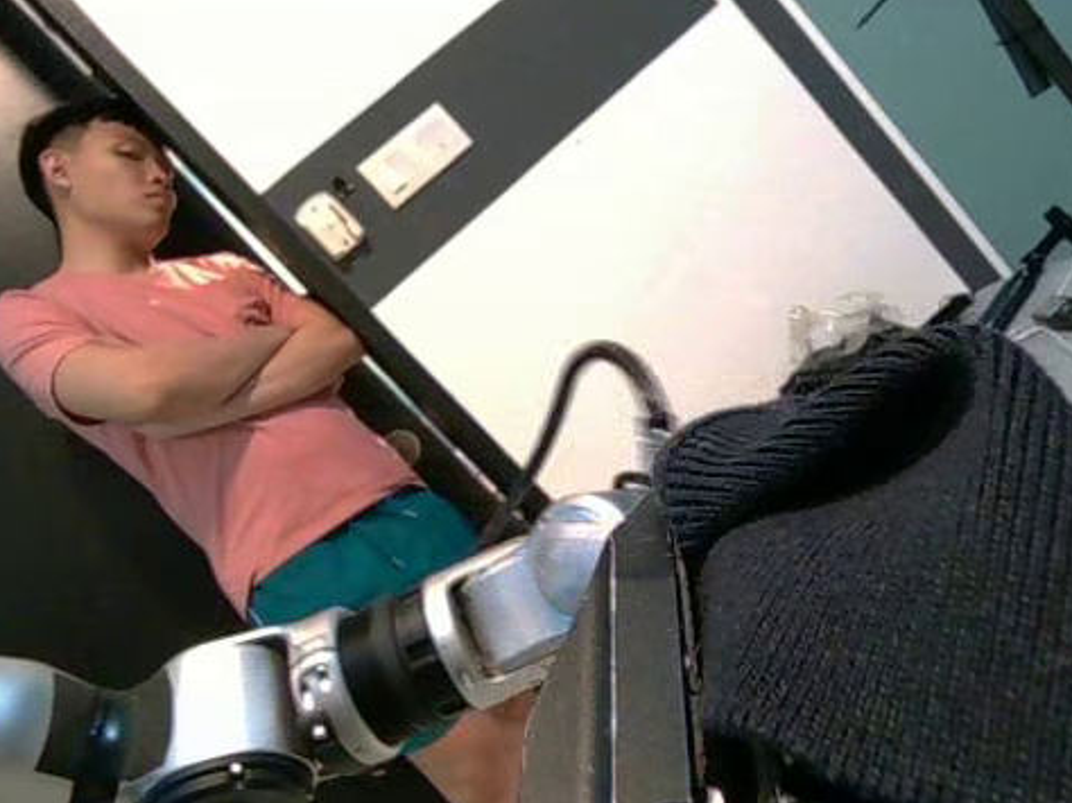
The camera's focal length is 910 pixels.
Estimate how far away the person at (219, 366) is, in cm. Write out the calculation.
Real size ≈ 32.9 cm
Endpoints: (119, 464), (294, 294)
Size in the image = √((294 - 119)² + (464 - 294)²) = 244 px
Depth = focal length · real size / size in the image = 910 · 32.9 / 244 = 122.7 cm
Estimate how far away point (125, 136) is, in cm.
125.0
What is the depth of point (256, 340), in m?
1.229
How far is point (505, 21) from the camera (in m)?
1.399
